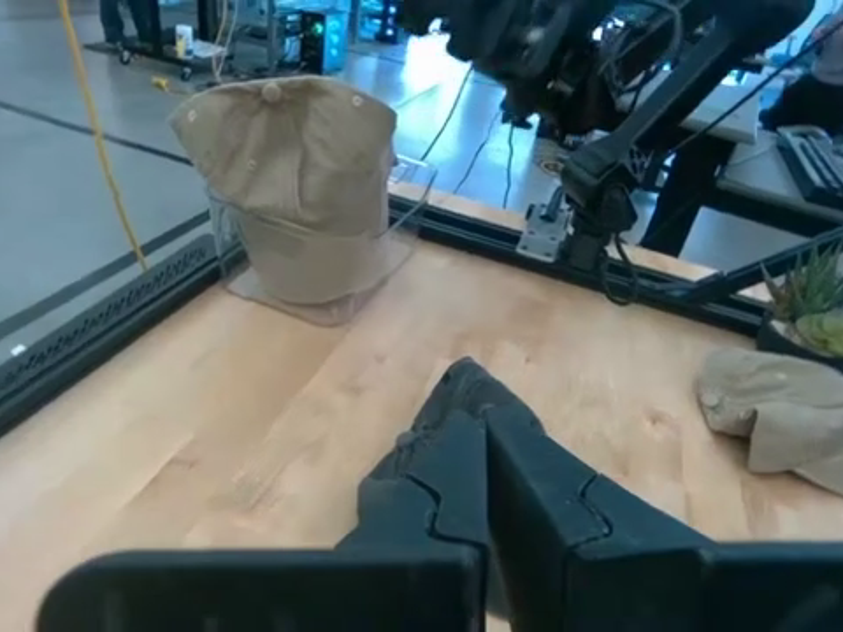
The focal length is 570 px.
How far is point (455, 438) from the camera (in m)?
0.090
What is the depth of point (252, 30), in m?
4.611
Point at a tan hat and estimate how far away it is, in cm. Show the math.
Pixel: (295, 167)
Endpoints: (260, 81), (377, 282)
Size in pixels = √((377 − 260)² + (282 − 81)²) = 233 px
Real size ≈ 22.2 cm
Distance from the camera = focal length × real size / size in pixels = 570 × 22.2 / 233 = 54.3 cm
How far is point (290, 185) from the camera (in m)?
0.507
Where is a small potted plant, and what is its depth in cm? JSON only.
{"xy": [821, 308], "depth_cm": 60.5}
